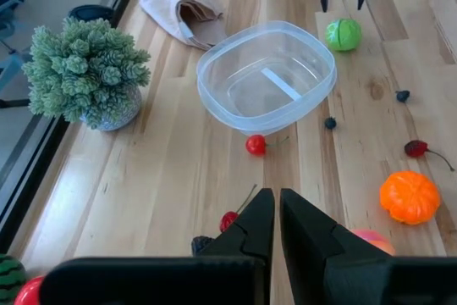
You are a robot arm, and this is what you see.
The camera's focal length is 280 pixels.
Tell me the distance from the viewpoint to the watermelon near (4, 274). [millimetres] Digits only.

304

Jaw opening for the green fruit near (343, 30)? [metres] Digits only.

0.051

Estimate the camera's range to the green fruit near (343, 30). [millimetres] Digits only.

398

